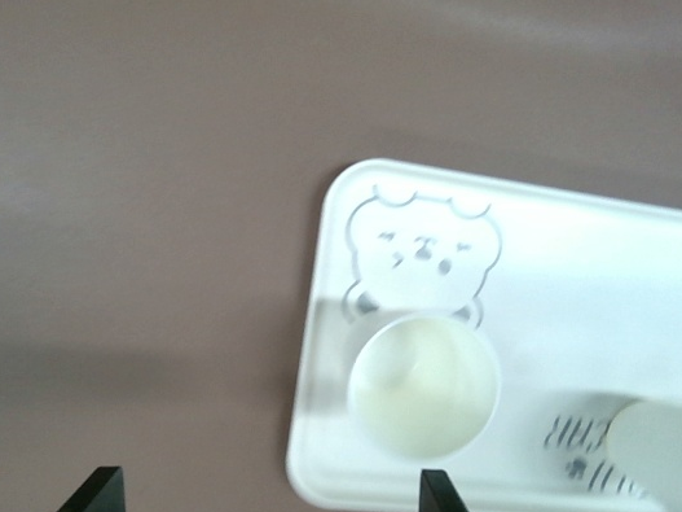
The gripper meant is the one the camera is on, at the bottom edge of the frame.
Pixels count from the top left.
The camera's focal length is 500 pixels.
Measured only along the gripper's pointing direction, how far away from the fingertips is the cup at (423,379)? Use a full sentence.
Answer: The approach-axis offset between the TCP and the cup at (423,379) is 16.4 centimeters.
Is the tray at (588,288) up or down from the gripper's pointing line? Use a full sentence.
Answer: In the gripper frame, pointing straight at the tray at (588,288) requires the gripper to move up.
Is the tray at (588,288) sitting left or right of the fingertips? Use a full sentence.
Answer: The tray at (588,288) lies to the gripper's right.
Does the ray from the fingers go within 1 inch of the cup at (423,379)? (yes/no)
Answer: No.
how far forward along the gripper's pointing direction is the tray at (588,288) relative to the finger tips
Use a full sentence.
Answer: Along the gripper's pointing direction, the tray at (588,288) lies ahead of the fingertips by 17.6 centimeters.
